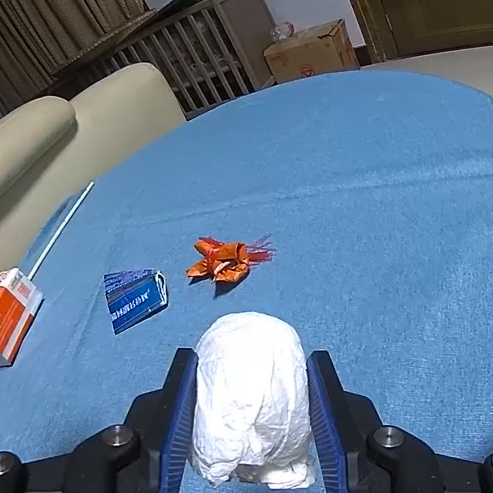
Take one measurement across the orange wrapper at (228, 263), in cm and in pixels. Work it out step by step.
True size ≈ 4.1 cm
Edges: (226, 284), (231, 242)
Size in pixels = √((231 - 226)² + (284 - 242)²) = 42 px
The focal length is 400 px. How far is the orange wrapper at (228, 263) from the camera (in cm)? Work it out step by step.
Distance from the camera = focal length · true size / size in pixels = 400 · 4.1 / 42 = 39.0 cm
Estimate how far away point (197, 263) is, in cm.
42.7
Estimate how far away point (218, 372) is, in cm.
10.6
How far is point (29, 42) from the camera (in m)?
3.12
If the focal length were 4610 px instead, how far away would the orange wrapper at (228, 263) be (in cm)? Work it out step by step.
Distance from the camera = focal length · true size / size in pixels = 4610 · 4.1 / 42 = 450.0 cm
